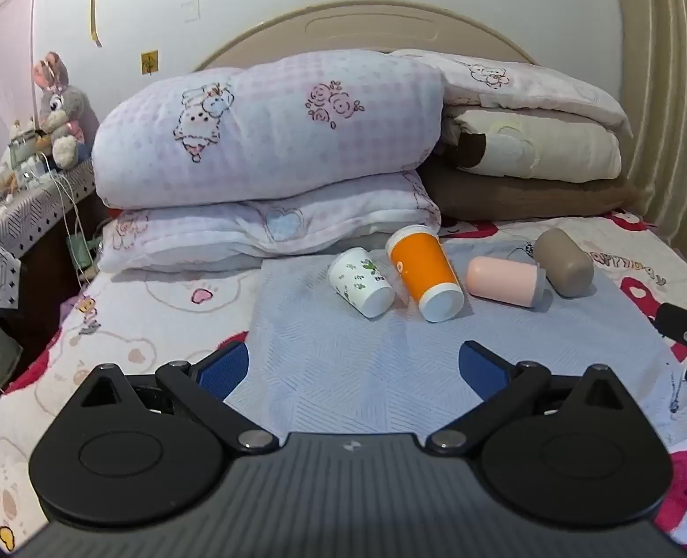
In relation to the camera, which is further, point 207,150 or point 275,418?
point 207,150

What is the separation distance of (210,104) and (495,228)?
62.1 centimetres

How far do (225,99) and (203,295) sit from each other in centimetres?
32.9

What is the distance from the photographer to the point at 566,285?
424 mm

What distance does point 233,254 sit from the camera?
1.825ft

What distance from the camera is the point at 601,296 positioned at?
430 millimetres

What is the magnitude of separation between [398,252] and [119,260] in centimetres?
49.9

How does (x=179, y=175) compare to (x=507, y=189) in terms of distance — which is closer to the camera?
(x=179, y=175)

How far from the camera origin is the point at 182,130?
0.436 meters

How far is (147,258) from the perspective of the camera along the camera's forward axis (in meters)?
0.515

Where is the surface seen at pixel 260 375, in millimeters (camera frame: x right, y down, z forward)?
(-100, 117, 380)

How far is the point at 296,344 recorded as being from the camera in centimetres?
42.0

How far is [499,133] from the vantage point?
0.565 meters

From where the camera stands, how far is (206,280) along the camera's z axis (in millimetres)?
568

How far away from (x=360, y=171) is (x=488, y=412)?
0.499 m

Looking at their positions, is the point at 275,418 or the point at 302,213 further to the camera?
the point at 302,213

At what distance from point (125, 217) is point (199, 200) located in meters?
0.170

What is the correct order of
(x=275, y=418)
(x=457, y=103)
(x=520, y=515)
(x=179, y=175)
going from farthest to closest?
(x=457, y=103) > (x=179, y=175) > (x=275, y=418) > (x=520, y=515)

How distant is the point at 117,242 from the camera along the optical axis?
0.503 meters

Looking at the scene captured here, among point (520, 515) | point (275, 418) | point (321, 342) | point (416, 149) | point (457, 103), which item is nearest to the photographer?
point (520, 515)

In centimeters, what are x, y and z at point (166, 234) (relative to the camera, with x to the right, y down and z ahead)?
(-30.3, -7.3, 50.4)

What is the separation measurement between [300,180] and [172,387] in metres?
0.471

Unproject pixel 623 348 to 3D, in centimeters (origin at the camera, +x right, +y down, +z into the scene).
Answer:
(40.3, 10.6, 34.0)
